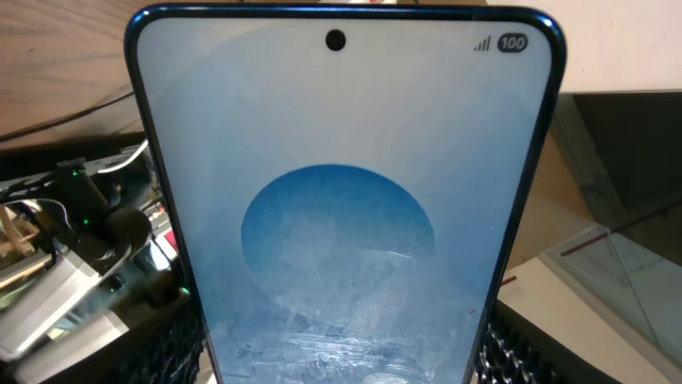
### Next target the phone at [346, 121]: what gripper-frame move gets the fingertips there? Measure in inches. Answer in JSON. Count left and down and forward as positive.
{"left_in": -0.1, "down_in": -2.2, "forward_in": -0.2}

